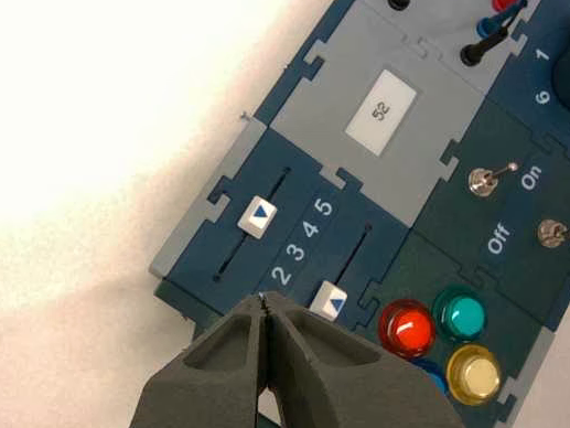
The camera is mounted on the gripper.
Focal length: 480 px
How long would a straight line from the point at column 271, row 57 to the point at column 498, row 193 be, in cm?
Answer:
18.7
Of the point at column 173, row 286 and the point at column 498, row 193, which sits deeper in the scene?
Answer:
point at column 498, row 193
How far back from the lens is the point at column 158, row 220, in cm?
Answer:
32.8
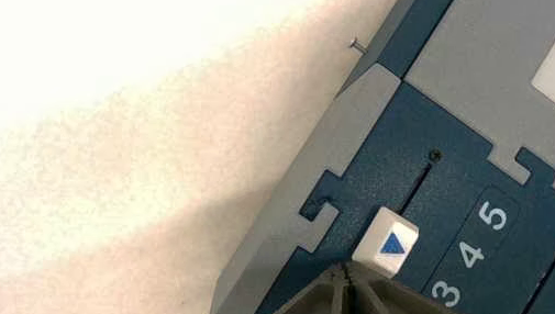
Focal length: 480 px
How long would a straight line from the point at column 310, row 83 to the point at column 544, row 165 be, in cm?
Answer:
11.8
How far back from the lens is the point at column 308, row 34, in cm?
Answer:
23.9
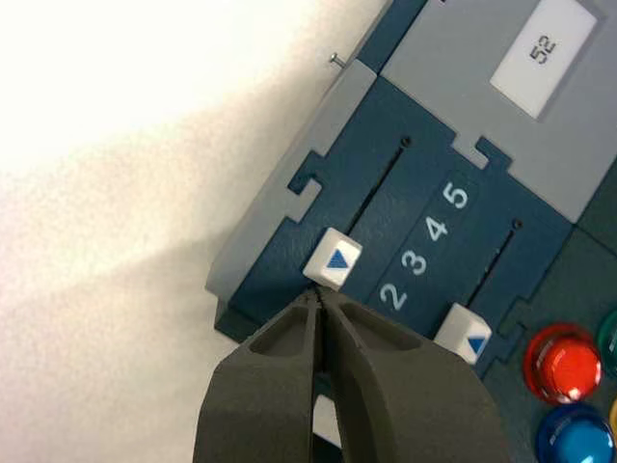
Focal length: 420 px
How long would a straight line from the point at column 397, row 235 to the point at column 254, row 46 be, in cm?
Answer:
14.1
How far back from the lens is the point at column 501, row 298, in cm?
Answer:
16.7
